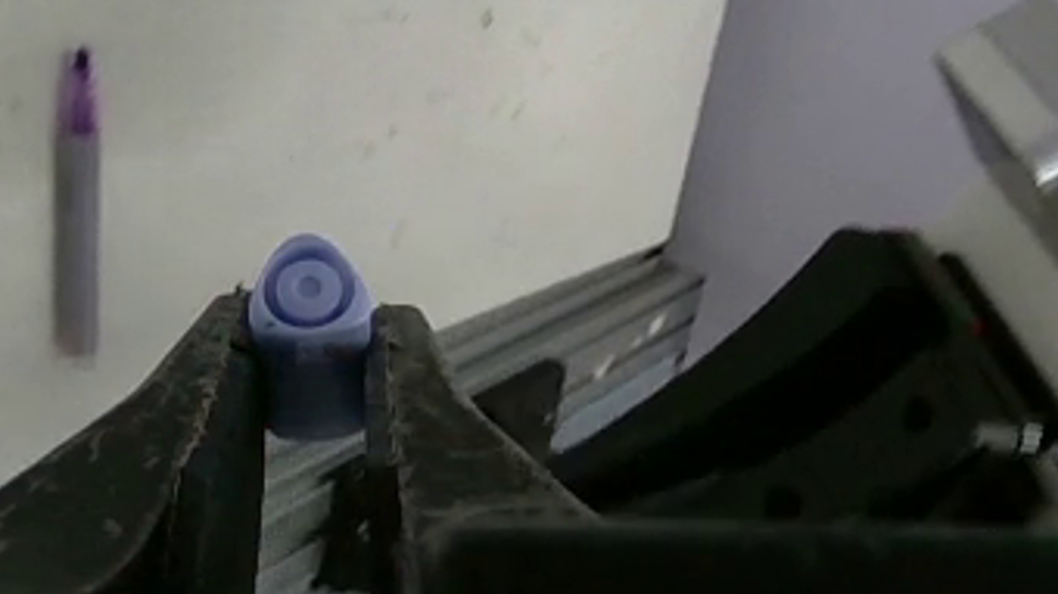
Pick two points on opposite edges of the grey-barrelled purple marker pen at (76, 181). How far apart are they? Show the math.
True size ≈ 9.8 cm
Edge pixels: (76, 51), (76, 356)
Size in the image = 356 - 51 = 305 px
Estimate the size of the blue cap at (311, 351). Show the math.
True size ≈ 2.3 cm
Edge pixels: (311, 234), (311, 436)
Size in the image = 436 - 234 = 202 px
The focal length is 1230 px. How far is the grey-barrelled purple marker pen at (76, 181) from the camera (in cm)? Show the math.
Depth = focal length × true size / size in the image = 1230 × 9.8 / 305 = 39.5 cm
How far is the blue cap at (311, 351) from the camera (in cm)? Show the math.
Depth = focal length × true size / size in the image = 1230 × 2.3 / 202 = 14.0 cm
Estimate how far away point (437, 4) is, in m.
0.504
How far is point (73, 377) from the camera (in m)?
0.403
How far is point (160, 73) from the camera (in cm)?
39.2
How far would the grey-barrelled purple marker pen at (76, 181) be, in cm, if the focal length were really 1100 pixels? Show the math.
Depth = focal length × true size / size in the image = 1100 × 9.8 / 305 = 35.3 cm
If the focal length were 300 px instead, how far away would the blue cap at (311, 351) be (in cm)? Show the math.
Depth = focal length × true size / size in the image = 300 × 2.3 / 202 = 3.4 cm
